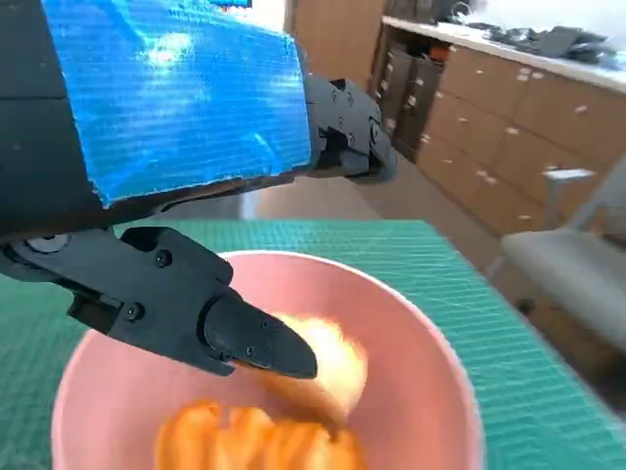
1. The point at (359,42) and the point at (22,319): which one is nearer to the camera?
point at (22,319)
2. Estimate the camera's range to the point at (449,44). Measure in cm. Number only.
236
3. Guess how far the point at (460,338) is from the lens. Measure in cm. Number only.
36
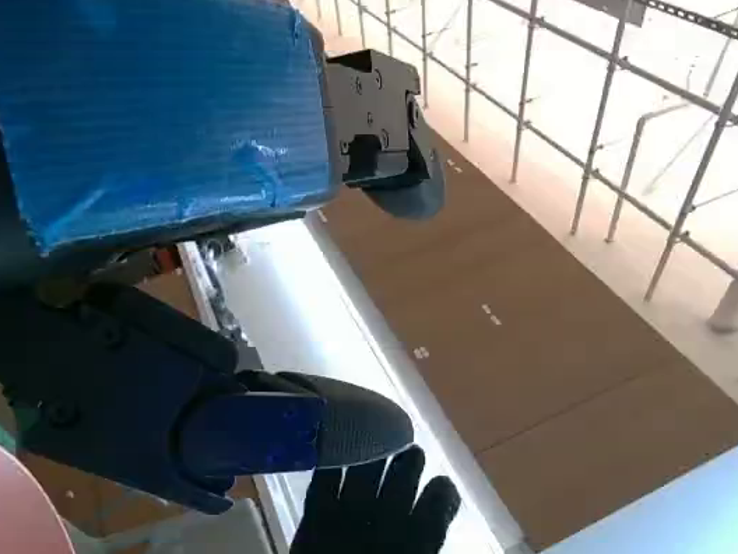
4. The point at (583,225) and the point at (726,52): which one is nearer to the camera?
point at (726,52)
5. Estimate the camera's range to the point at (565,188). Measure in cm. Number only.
310
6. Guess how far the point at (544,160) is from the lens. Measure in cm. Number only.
322
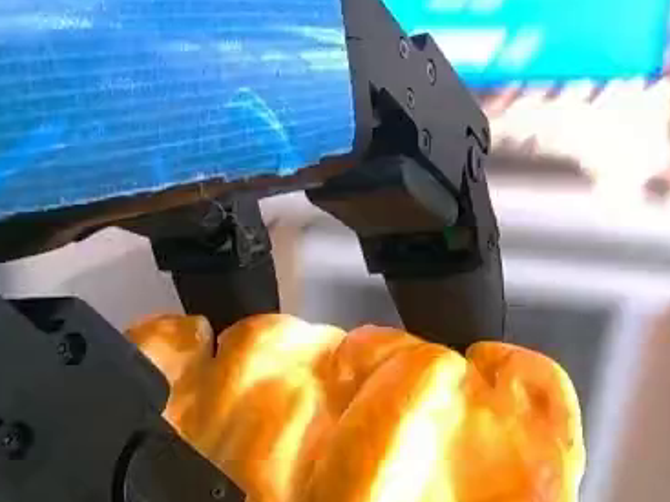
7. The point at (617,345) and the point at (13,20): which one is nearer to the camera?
point at (13,20)
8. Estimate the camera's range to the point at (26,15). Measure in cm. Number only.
6
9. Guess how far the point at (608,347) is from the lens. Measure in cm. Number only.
72
